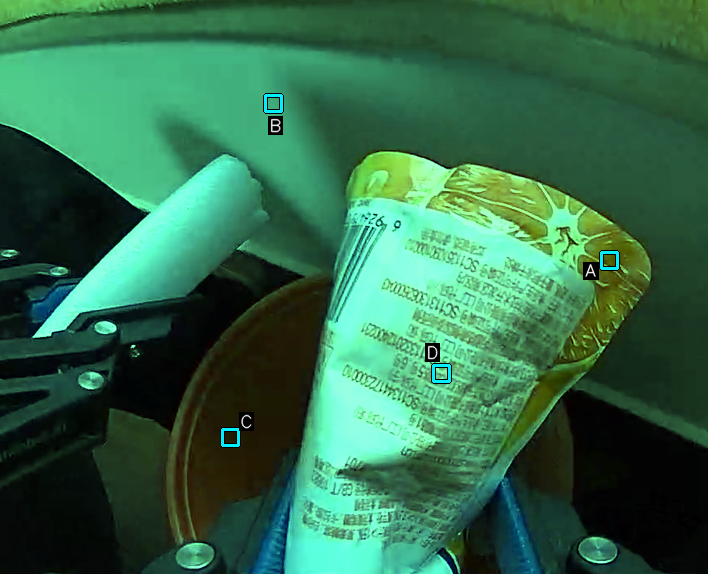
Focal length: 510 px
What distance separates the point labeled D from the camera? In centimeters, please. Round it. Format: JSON {"answer_cm": 8}
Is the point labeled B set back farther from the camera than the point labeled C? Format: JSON {"answer": false}
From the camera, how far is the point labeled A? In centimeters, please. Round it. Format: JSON {"answer_cm": 8}
